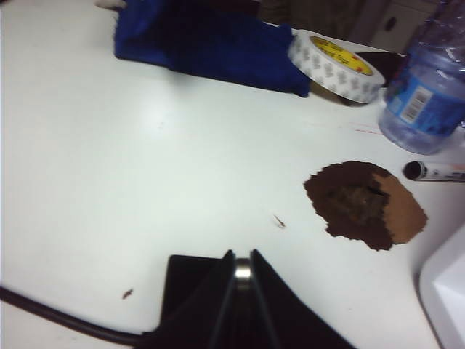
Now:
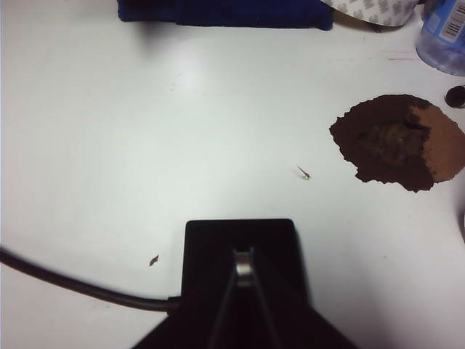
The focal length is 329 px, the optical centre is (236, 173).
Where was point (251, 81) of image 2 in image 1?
[235, 131]
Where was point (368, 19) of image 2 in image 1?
[340, 93]
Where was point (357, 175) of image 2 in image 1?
[326, 229]
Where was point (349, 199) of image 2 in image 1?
[319, 251]
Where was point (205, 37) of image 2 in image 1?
[195, 85]
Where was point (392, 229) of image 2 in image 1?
[357, 283]
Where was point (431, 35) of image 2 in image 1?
[393, 115]
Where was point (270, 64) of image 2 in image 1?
[253, 118]
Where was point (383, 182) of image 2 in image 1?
[350, 239]
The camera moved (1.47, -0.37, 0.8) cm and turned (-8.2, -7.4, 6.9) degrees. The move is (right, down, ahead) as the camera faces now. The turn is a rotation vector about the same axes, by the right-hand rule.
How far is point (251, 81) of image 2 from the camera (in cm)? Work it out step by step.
Match in image 1: (235, 131)
Lens distortion: small
Without the rotation = (235, 131) rotated by (8.2, 7.4, -6.9) degrees = (270, 79)
Parallax in x = 270 - 251 = 19 px
Pixels from centre = 270 - 236 = 34 px
Depth = (focal length · move right - pixels from centre · move ahead) / parallax = (329 · 1.47 - 34 · 0.8) / 19 = (483.63 - 27.2) / 19 = 456.43 / 19 = 24.0 cm
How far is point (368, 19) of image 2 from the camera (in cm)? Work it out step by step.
Match in image 1: (340, 93)
Lens distortion: small
Without the rotation = (340, 93) rotated by (8.2, 7.4, -6.9) degrees = (381, 19)
Parallax in x = 381 - 368 = 13 px
Pixels from centre = 381 - 236 = 145 px
Depth = (focal length · move right - pixels from centre · move ahead) / parallax = (329 · 1.47 - 145 · 0.8) / 13 = (483.63 - 116) / 13 = 367.63 / 13 = 28.3 cm
